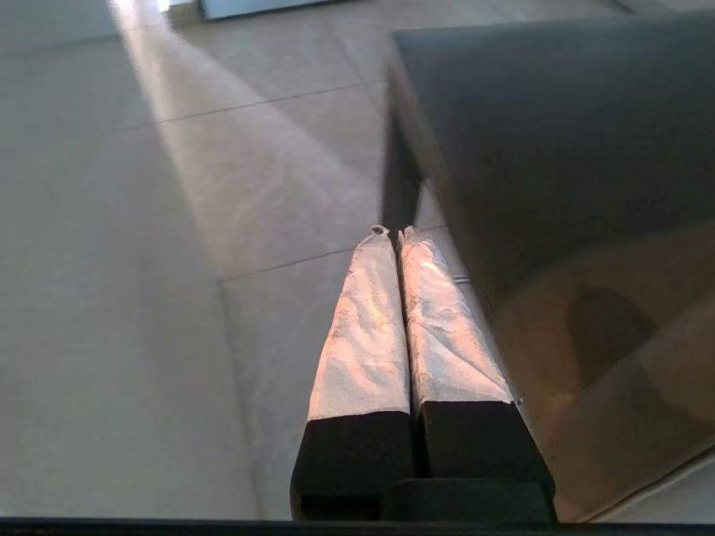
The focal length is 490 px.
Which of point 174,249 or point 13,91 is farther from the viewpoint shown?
point 13,91

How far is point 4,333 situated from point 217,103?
84.0 cm

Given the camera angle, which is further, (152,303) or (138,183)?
(138,183)

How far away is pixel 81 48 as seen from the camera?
1496mm

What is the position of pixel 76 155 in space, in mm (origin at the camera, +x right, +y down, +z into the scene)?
(-715, -287, 1214)

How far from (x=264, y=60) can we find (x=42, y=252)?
0.93 meters

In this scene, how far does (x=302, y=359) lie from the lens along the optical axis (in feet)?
2.89

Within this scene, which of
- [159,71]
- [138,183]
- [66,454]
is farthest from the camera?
[159,71]

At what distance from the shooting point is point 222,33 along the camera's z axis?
64.72 inches

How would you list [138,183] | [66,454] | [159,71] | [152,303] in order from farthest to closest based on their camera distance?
[159,71] > [138,183] > [152,303] > [66,454]

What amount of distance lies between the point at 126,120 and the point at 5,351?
29.04 inches

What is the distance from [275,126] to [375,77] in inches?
15.96

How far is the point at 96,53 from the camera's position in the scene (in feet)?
4.92

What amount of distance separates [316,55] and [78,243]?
997mm

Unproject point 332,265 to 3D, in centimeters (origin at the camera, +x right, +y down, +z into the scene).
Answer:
(-5.2, -0.5, 103.0)

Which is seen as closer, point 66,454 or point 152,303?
point 66,454

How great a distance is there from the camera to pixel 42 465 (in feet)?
2.40

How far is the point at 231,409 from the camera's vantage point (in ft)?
2.65

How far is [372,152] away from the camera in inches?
50.70

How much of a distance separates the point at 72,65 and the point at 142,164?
0.55 meters

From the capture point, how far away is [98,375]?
836mm

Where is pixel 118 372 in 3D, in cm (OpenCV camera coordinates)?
(-42.2, 18.6, 84.2)

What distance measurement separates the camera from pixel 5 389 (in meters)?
0.81
